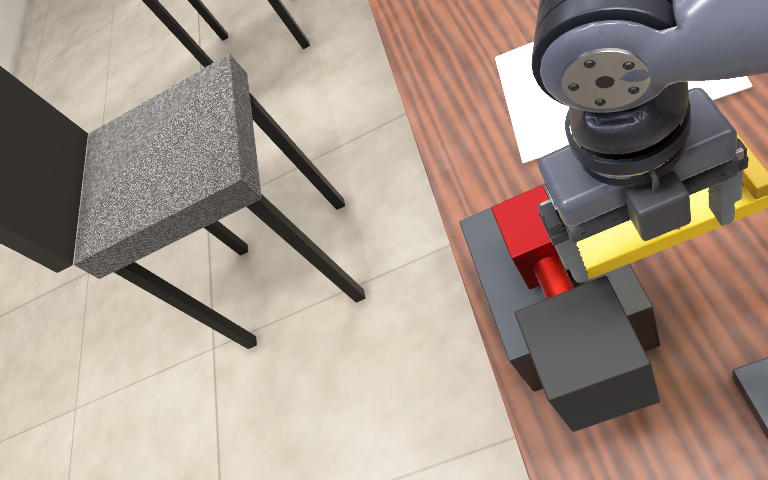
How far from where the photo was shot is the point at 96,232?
1492 millimetres

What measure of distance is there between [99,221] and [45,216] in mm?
116

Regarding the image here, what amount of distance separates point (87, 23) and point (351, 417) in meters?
3.209

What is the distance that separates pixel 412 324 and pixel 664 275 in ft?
3.533

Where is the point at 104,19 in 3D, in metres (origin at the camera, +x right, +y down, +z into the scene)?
(-1.665, -1.314, 3.676)

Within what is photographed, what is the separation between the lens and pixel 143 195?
1.484 metres

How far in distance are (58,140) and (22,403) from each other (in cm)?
125.9

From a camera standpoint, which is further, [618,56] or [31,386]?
[31,386]

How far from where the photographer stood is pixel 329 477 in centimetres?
167.2

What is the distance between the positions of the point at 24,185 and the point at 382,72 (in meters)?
1.364

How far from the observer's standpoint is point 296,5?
286.6 centimetres

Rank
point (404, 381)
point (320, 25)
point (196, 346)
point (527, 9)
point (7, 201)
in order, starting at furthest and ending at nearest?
point (320, 25) → point (196, 346) → point (404, 381) → point (7, 201) → point (527, 9)

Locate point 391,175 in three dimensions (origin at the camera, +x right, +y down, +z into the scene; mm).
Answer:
(26, -220, 2105)

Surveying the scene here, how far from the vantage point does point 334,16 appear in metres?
2.695

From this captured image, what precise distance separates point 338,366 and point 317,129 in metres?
0.982

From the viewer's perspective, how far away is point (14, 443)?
2254 mm

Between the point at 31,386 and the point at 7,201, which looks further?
the point at 31,386

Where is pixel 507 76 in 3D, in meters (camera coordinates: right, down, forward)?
(0.206, -0.273, 1.030)

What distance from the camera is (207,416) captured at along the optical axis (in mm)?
1943

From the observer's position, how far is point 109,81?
3278 millimetres

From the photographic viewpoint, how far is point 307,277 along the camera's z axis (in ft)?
6.708

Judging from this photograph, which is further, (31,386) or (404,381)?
(31,386)

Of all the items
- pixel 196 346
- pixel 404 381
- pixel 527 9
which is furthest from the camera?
pixel 196 346
